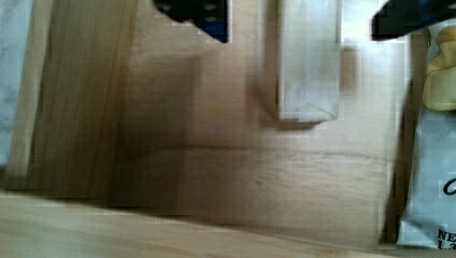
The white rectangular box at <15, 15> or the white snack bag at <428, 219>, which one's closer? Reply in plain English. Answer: I'd say the white snack bag.
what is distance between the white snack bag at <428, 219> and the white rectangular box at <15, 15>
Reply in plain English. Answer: Best guess: 306 millimeters.
